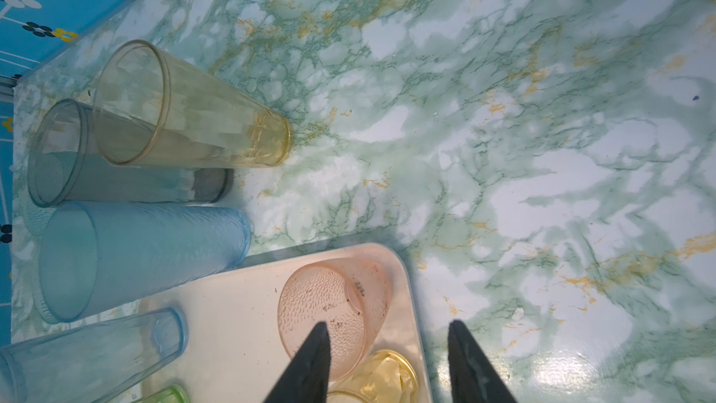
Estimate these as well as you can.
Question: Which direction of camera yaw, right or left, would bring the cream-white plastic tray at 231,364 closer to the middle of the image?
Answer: left

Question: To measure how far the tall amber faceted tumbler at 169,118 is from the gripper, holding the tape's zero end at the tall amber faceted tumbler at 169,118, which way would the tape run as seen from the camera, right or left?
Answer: right

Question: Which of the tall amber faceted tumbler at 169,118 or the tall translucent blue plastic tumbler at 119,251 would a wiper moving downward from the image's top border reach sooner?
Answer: the tall amber faceted tumbler

